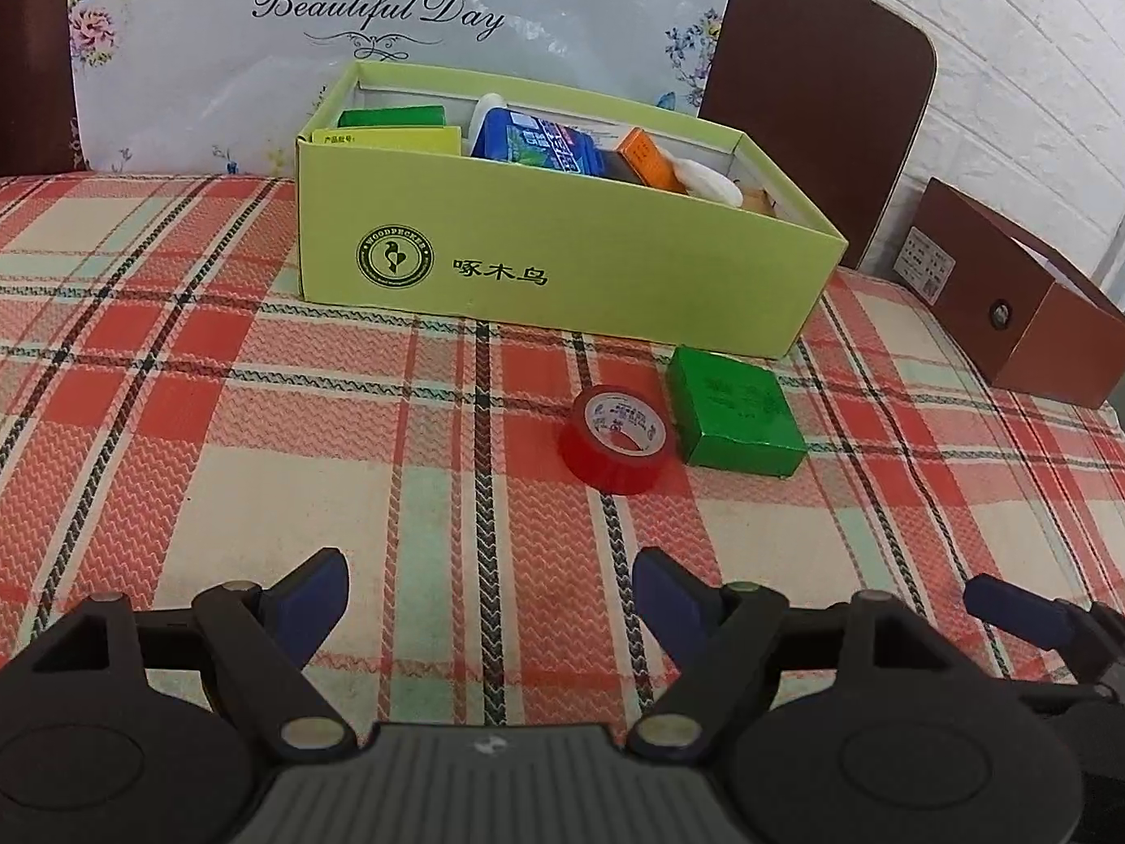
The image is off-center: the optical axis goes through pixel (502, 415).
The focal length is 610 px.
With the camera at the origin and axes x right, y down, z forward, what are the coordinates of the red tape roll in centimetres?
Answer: [5.2, 1.1, 23.8]
